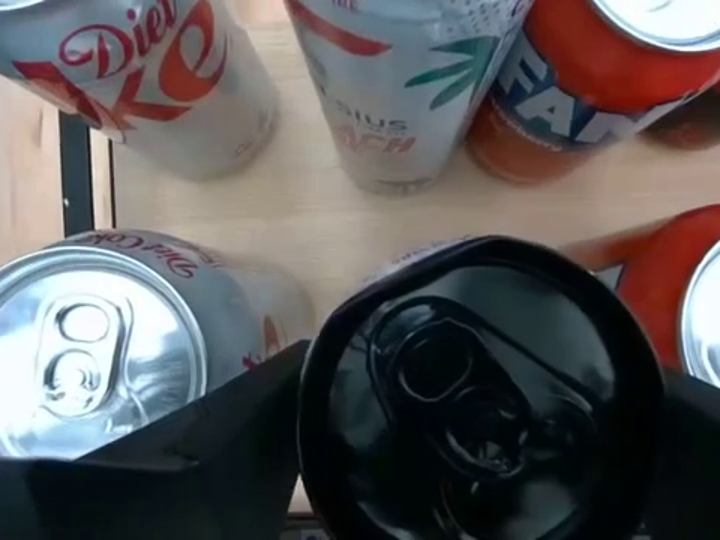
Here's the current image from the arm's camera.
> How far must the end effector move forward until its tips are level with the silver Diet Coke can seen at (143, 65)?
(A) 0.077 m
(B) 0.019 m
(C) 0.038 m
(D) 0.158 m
C
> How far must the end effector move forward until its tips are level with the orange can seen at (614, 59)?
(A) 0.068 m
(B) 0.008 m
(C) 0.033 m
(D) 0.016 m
C
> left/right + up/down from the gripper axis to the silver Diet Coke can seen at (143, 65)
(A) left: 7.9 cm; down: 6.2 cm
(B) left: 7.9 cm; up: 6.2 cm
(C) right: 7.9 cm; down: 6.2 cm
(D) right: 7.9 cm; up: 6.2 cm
B
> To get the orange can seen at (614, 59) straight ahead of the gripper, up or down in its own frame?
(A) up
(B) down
A
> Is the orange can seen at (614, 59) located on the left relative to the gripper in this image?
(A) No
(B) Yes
A
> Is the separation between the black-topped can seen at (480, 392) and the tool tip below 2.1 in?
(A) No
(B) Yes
B
